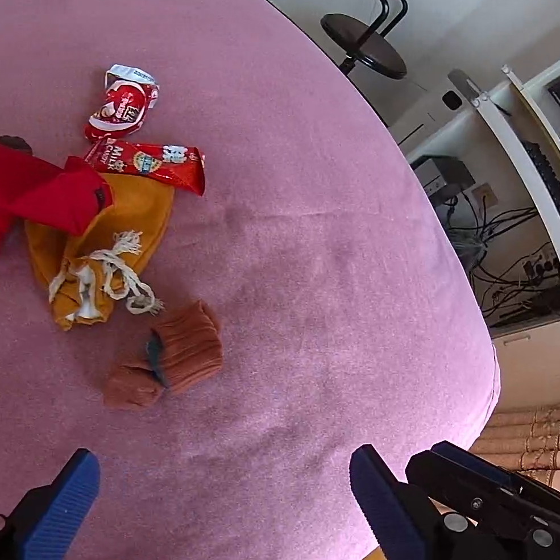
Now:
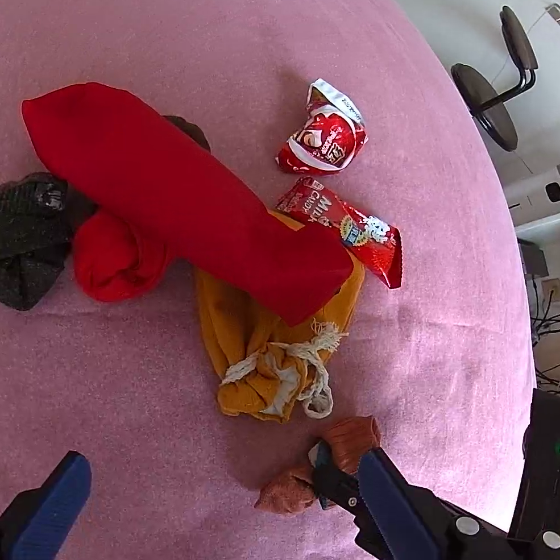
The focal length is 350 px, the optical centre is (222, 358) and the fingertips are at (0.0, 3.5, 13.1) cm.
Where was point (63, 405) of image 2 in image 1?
out of view
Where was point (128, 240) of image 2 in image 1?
out of view
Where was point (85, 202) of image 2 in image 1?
out of view
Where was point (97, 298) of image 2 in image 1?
out of view
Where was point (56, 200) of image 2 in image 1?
out of view
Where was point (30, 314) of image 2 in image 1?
out of view
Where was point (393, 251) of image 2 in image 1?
[194, 165]
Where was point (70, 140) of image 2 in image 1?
out of view
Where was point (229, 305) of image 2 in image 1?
[45, 243]
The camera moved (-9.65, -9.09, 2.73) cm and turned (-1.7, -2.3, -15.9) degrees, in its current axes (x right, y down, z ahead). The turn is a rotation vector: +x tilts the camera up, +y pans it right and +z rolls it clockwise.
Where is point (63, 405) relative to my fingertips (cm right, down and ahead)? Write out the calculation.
Match in image 1: out of view, so can't triangulate
Depth by eye ~ 19.0 cm
Right of the camera ~ -9.3 cm
Down from the camera ~ 2.8 cm
Offset = (right, down, depth) - fingertips = (-9.3, 2.8, 19.0) - (0.0, 3.5, 13.1) = (-9.3, -0.7, 5.9) cm
Between the fingers? no
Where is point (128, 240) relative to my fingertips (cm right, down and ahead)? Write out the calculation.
Match in image 1: out of view, so can't triangulate
Depth by eye ~ 16.9 cm
Right of the camera ~ -4.8 cm
Down from the camera ~ -6.1 cm
Offset = (right, down, depth) - fingertips = (-4.8, -6.1, 16.9) - (0.0, 3.5, 13.1) = (-4.8, -9.6, 3.8) cm
Between the fingers? no
